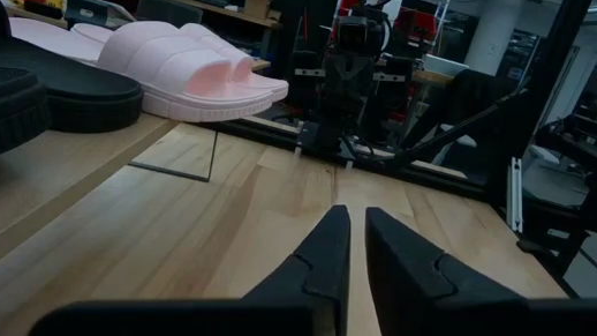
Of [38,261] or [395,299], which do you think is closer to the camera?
[395,299]

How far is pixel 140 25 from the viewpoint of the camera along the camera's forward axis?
326 mm

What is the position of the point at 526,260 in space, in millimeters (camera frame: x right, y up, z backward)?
(356, -144, -558)

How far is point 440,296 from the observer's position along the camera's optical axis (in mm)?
57

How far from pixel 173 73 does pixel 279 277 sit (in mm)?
275

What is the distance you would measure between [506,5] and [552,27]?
5.066 m

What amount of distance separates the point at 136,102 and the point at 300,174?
41.5cm

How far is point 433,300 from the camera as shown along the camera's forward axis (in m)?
0.056

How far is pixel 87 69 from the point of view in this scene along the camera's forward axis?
0.962 feet

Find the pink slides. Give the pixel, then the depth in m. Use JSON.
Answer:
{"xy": [190, 61], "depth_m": 0.321}

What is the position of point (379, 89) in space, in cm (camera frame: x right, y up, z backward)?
(13.2, 12.6, -59.3)

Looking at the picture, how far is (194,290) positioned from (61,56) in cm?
22.9

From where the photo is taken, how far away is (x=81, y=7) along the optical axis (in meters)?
2.008

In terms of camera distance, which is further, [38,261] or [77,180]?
[38,261]

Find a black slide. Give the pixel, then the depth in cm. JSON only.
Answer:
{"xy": [23, 79], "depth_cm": 17.3}

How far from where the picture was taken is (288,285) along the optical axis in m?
0.063

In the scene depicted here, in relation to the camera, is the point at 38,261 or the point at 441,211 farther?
the point at 441,211

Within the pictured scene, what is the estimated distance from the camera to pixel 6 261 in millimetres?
338

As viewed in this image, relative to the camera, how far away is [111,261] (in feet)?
1.195
